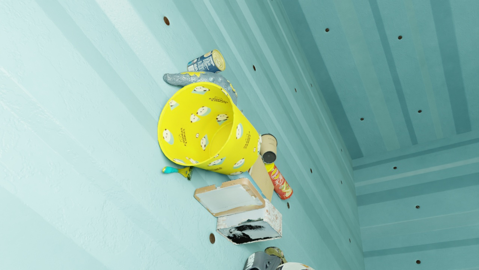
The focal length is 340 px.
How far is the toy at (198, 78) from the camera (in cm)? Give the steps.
Edge pixels: (164, 74), (237, 96)
Real span parallel to the image plane ≈ 24.7 cm
Apparent span = sqrt((237 - 164)^2 + (96 - 74)^2) = 76 px
Distance = focal length * real span / apparent span = 340 * 24.7 / 76 = 110.5 cm
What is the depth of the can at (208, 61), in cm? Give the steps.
Edge pixels: (187, 71), (221, 54)
Real span parallel to the image plane ≈ 12.8 cm
Apparent span = sqrt((221 - 187)^2 + (71 - 54)^2) = 38 px
Distance = focal length * real span / apparent span = 340 * 12.8 / 38 = 114.5 cm
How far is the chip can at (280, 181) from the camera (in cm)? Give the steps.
Edge pixels: (264, 163), (289, 198)
Real span parallel to the image plane ≈ 18.8 cm
Apparent span = sqrt((289 - 264)^2 + (198 - 163)^2) = 43 px
Distance = focal length * real span / apparent span = 340 * 18.8 / 43 = 148.7 cm
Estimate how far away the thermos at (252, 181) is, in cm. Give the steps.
Edge pixels: (227, 175), (269, 198)
Real span parallel to the image plane ≈ 16.0 cm
Apparent span = sqrt((269 - 227)^2 + (198 - 175)^2) = 48 px
Distance = focal length * real span / apparent span = 340 * 16.0 / 48 = 113.3 cm
